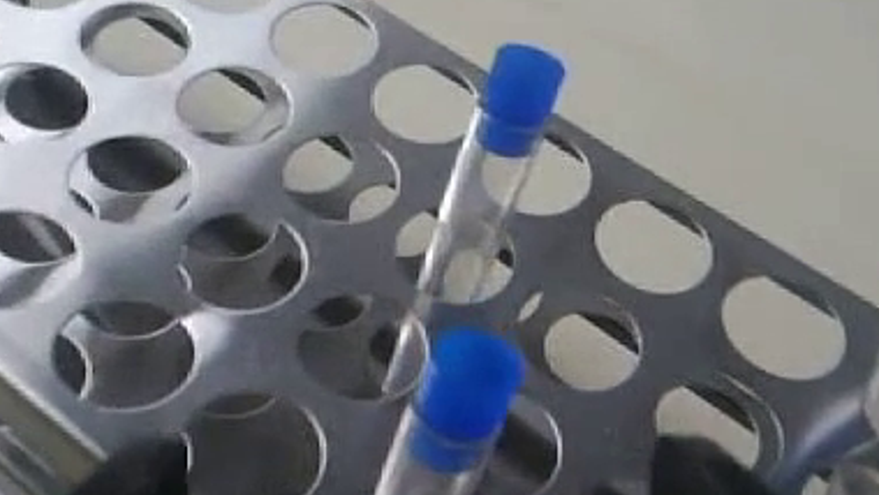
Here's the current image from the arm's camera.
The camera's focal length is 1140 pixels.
- Compared to the blue-capped tube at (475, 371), is the blue cap at (521, 89) down or up on screen?
- Up.
- Given a maximum jaw aperture of 3 centimeters, is the blue cap at (521, 89) narrow enough to be grasped between the jaws? Reply YES or NO.
- YES.
